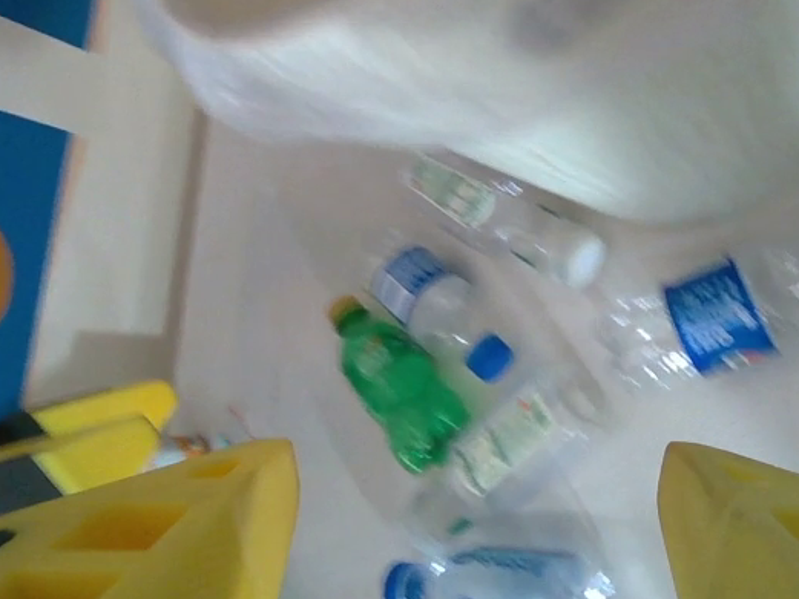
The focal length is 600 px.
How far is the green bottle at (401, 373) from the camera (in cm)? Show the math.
Actual size ≈ 5.8 cm
Edges: (361, 399), (429, 357)
Size in the image = √((429 − 361)² + (399 − 357)²) = 80 px
Distance = focal length × actual size / size in the image = 600 × 5.8 / 80 = 43.5 cm
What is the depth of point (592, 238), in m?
0.385
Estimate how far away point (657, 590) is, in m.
0.352
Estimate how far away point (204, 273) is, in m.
0.721
